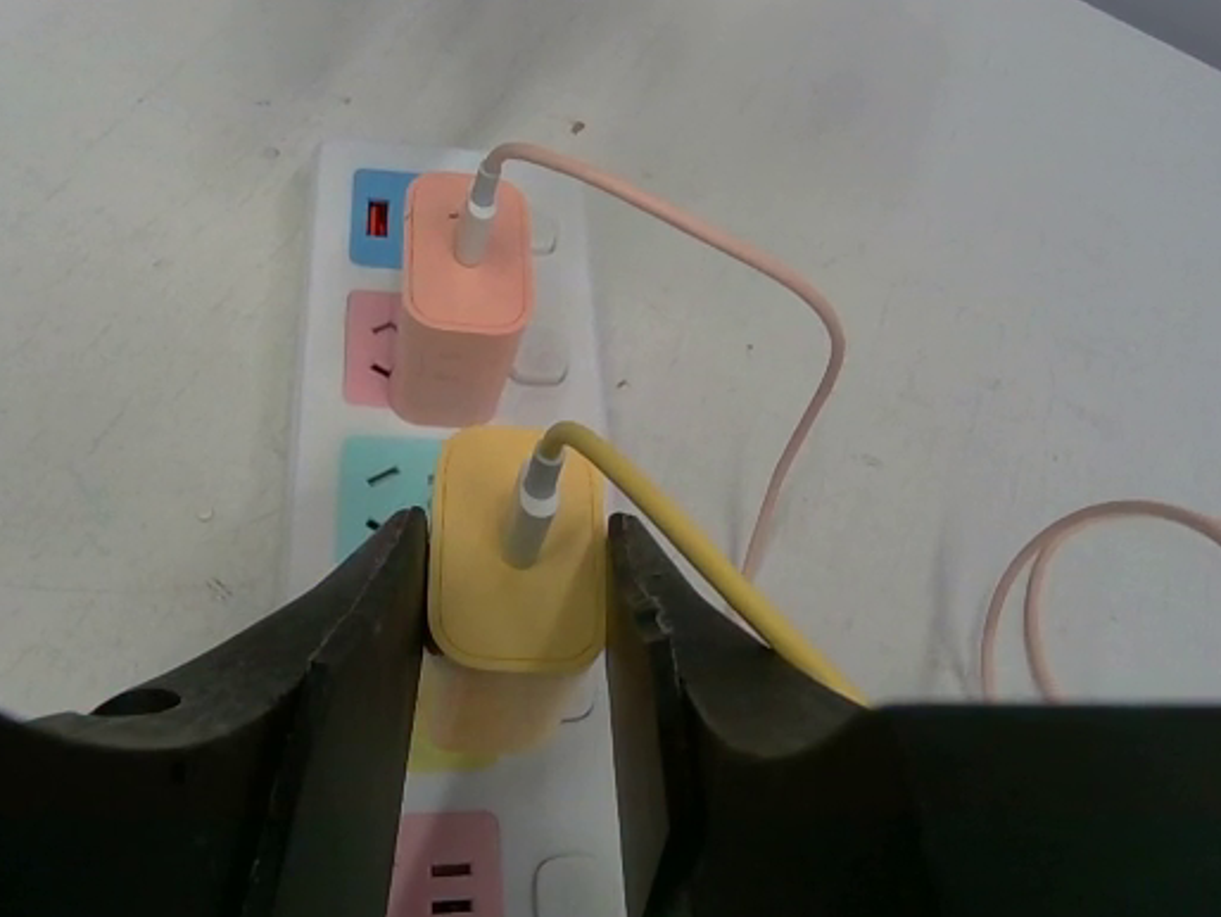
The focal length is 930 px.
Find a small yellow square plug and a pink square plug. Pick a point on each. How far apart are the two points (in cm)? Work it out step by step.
Small yellow square plug: pixel (511, 590), depth ≈ 13.7 cm
Pink square plug: pixel (464, 305), depth ≈ 19.2 cm
Difference in the image plane ≈ 5.1 cm
Depth difference = 19.2 − 13.7 = 5.5 cm
Total distance = √(difference in the image plane² + depth difference²) = √(5.1² + 5.5²) = 7.5 cm
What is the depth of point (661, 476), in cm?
26.8
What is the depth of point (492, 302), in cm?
19.4
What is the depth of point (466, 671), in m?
0.134
